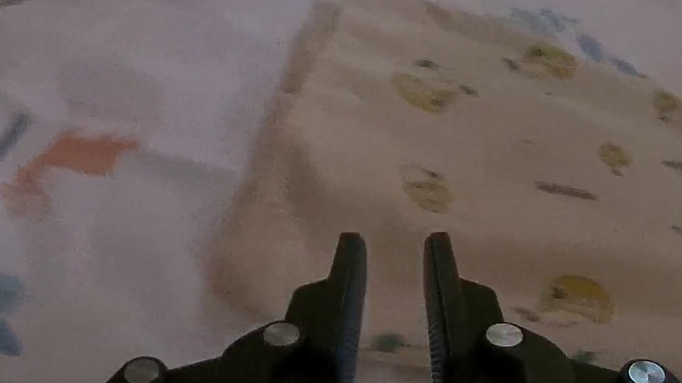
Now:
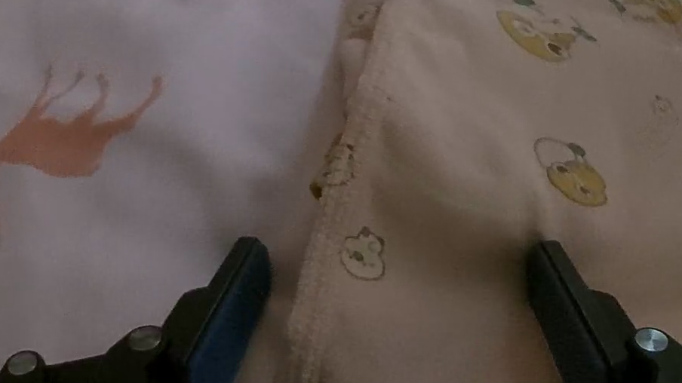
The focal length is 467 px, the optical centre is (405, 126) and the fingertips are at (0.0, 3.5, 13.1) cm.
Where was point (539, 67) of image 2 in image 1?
[420, 116]
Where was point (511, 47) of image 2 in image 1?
[400, 101]
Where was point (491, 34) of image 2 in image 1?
[385, 91]
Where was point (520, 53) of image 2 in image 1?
[406, 106]
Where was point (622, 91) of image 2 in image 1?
[489, 138]
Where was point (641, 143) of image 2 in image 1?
[494, 178]
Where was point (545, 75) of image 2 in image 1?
[423, 122]
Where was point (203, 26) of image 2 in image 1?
[186, 77]
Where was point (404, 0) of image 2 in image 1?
[322, 66]
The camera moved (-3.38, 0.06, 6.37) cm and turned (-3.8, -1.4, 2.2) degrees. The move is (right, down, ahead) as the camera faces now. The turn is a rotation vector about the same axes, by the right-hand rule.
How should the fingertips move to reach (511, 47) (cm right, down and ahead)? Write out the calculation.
In image 1: (400, 101)
Lens distortion: small
With the camera's turn undone = (400, 101) rotated by (3.8, 1.4, -2.2) degrees = (410, 70)
Shift in x = 410 − 511 = -101 px
Pixels from centre = 410 − 405 = 5 px
Depth = (focal length × move right − pixels from centre × move ahead) ÷ shift = (467 × (-3.38) − 5 × 6.37) ÷ (-101) = (-1578.46 − 31.85) ÷ (-101) = -1610.31 ÷ (-101) = 15.9 cm
Right of the camera = (x − centre x) × depth ÷ focal length = (511 − 405) × 15.9 ÷ 467 = 3.6 cm
Down from the camera = (y − centre y) × depth ÷ focal length = (47 − 126) × 15.9 ÷ 467 = -2.7 cm
Offset = (right, down, depth) − fingertips = (3.6, -2.7, 15.9) − (0.0, 3.5, 13.1) = (3.6, -6.2, 2.8) cm
Would the fingertips close on that exact spot? no
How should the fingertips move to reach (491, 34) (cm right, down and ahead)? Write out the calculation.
In image 1: (385, 91)
Lens distortion: small
With the camera's turn undone = (385, 91) rotated by (3.8, 1.4, -2.2) degrees = (394, 60)
Shift in x = 394 − 491 = -97 px
Pixels from centre = 394 − 405 = -11 px
Depth = (focal length × move right − pixels from centre × move ahead) ÷ shift = (467 × (-3.38) − (-11) × 6.37) ÷ (-97) = (-1578.46 − (-70.07)) ÷ (-97) = -1508.39 ÷ (-97) = 15.6 cm
Right of the camera ≈ 3.0 cm
Down from the camera ≈ -3.2 cm
Offset = (right, down, depth) − fingertips = (3.0, -3.2, 15.6) − (0.0, 3.5, 13.1) = (3.0, -6.7, 2.5) cm
Would the fingertips close on that exact spot? no
